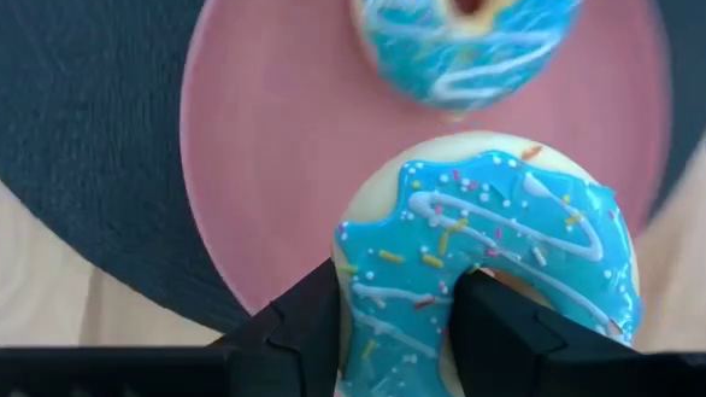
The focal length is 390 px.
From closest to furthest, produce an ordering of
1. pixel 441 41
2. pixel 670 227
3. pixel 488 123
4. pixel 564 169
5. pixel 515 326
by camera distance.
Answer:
pixel 515 326 → pixel 564 169 → pixel 441 41 → pixel 488 123 → pixel 670 227

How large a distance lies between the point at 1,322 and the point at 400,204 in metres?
0.169

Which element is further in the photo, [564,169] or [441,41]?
[441,41]

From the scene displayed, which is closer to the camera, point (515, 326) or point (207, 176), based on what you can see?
point (515, 326)

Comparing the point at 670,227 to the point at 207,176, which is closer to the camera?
the point at 207,176

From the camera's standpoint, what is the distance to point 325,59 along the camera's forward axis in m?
0.151

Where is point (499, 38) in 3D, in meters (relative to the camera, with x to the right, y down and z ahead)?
(0.051, -0.056, 0.136)

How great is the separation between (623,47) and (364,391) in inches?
7.66

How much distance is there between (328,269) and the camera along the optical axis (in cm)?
9.4

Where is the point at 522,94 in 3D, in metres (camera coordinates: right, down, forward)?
(0.077, -0.047, 0.176)

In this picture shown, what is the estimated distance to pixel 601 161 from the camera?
0.190 metres

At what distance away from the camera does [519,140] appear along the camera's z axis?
0.089 m

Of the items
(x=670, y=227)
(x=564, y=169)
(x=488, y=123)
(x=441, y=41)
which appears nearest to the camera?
(x=564, y=169)

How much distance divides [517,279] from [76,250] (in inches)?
6.26

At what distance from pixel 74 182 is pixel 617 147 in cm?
24.2

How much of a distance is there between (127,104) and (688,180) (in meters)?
0.288

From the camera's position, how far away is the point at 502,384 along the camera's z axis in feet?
0.224

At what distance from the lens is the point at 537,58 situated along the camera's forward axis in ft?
0.459

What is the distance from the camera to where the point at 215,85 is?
0.434 ft

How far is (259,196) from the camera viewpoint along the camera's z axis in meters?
0.147

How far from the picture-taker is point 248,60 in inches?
5.34

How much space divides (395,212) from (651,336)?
0.796ft

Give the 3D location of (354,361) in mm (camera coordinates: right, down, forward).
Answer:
(0, 37, 87)
